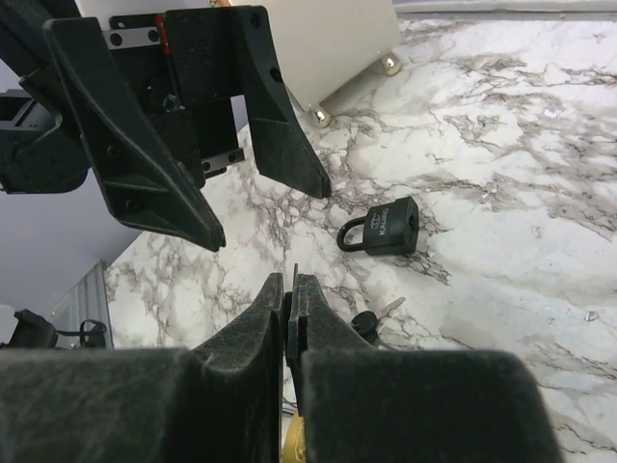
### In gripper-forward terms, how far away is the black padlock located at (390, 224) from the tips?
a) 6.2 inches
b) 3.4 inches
a)

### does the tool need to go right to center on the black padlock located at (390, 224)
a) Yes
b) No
a)

